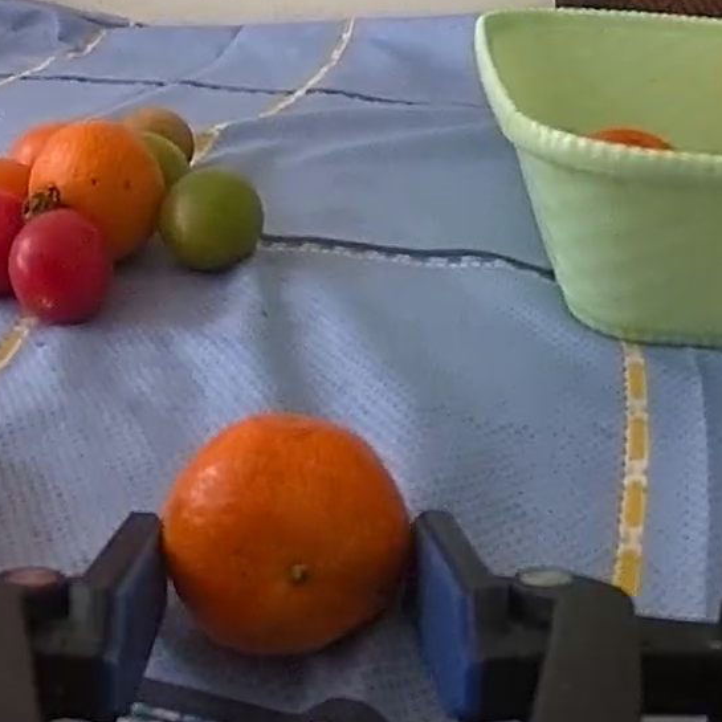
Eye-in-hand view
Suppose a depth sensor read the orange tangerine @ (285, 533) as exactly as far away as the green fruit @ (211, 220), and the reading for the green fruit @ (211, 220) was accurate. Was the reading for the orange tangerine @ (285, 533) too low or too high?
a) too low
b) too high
b
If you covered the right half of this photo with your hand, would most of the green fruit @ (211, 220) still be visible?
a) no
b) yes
b
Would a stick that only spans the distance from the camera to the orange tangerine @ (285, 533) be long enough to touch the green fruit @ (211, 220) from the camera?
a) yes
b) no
b
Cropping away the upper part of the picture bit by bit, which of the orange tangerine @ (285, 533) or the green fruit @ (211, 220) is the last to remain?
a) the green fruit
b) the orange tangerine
b
